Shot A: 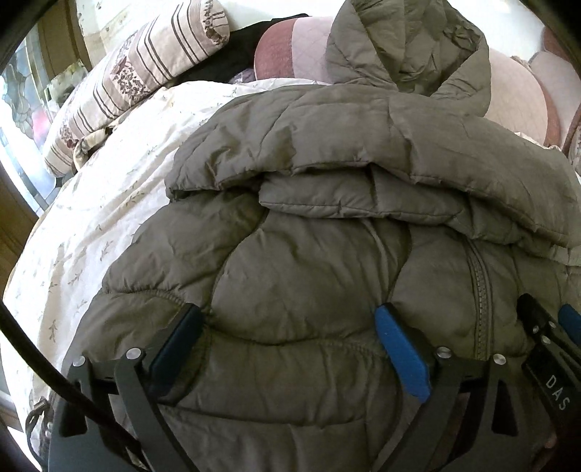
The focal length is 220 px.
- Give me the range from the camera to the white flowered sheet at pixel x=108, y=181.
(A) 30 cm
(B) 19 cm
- A
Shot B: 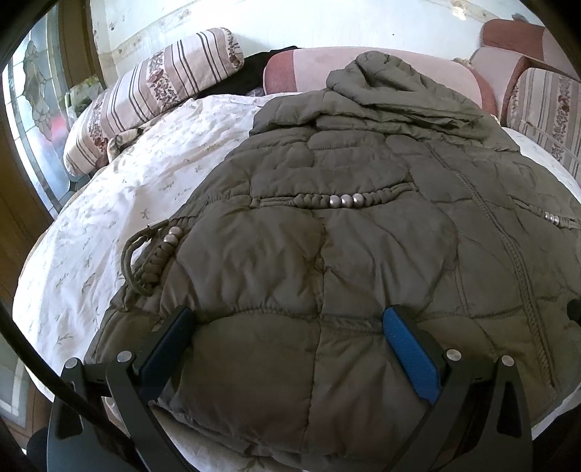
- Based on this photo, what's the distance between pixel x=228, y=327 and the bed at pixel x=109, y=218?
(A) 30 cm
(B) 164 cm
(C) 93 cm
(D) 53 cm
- A
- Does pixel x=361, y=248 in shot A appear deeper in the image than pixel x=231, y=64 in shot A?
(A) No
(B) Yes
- A
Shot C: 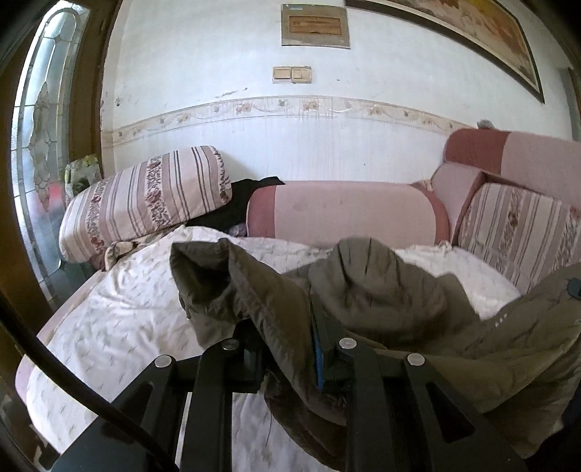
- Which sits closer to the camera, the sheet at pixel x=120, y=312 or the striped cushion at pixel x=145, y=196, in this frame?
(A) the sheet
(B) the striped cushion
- A
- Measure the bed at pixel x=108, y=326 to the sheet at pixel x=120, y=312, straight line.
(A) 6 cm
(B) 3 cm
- A
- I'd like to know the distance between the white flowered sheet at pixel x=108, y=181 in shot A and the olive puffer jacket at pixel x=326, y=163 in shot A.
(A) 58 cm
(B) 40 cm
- B
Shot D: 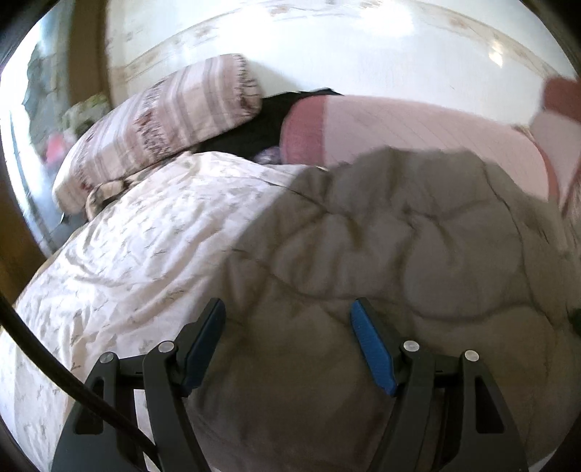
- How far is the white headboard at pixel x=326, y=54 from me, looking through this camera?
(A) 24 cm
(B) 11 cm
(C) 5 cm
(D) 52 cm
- D
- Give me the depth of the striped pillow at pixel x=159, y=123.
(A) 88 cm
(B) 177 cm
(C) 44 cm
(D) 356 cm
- C
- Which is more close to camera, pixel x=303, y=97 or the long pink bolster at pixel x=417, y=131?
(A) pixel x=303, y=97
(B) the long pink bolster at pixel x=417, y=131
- B
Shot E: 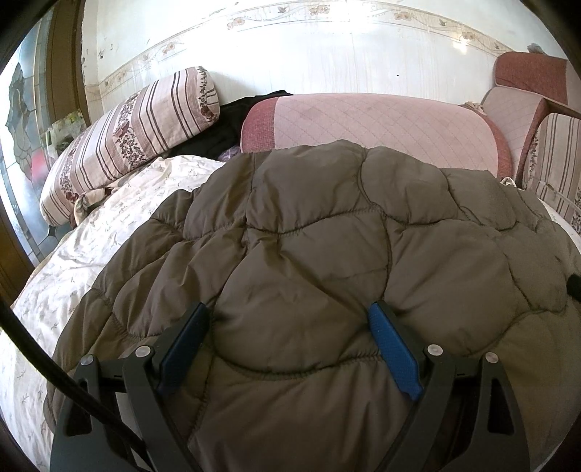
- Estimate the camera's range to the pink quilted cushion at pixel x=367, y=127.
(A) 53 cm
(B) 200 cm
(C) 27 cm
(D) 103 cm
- A
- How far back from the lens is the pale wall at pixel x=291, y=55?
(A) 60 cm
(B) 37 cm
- A
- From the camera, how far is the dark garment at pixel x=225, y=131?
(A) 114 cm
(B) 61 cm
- B
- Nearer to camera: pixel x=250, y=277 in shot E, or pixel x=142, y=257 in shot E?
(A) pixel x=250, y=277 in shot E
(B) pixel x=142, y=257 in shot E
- A
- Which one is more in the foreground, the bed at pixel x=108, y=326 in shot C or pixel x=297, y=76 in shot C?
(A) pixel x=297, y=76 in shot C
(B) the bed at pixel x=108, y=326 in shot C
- B
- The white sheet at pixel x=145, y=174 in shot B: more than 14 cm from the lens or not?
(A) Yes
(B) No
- A
